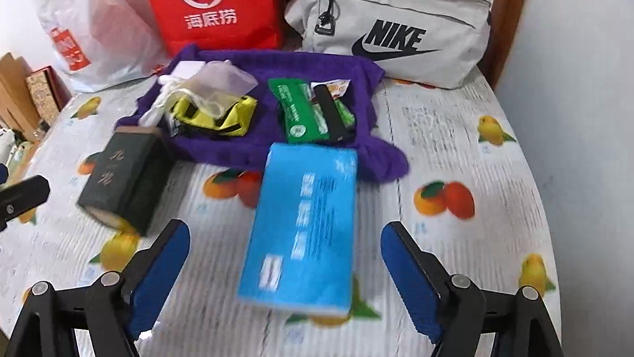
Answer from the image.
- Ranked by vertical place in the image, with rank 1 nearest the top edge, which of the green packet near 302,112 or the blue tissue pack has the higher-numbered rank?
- The blue tissue pack
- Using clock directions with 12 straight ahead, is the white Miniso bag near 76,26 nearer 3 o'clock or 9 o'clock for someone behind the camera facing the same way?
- 9 o'clock
